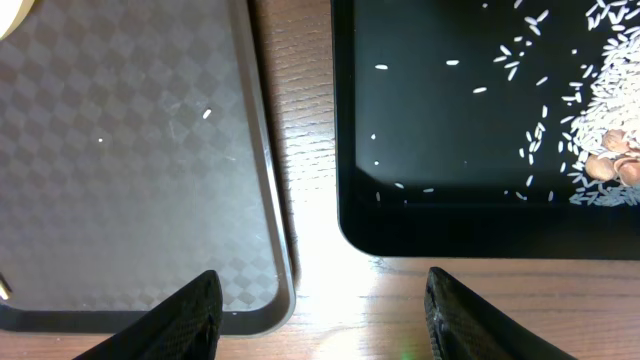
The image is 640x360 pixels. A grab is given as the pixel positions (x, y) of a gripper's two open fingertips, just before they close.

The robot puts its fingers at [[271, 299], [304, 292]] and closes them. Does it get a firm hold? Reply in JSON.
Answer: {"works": false, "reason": "slips"}

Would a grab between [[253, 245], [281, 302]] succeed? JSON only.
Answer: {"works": false, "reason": "finger_hits_object"}

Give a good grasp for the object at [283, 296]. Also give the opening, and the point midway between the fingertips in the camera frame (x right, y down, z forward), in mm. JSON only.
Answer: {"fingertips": [[270, 291], [305, 300]], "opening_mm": 28, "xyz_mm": [-23, 91, 251]}

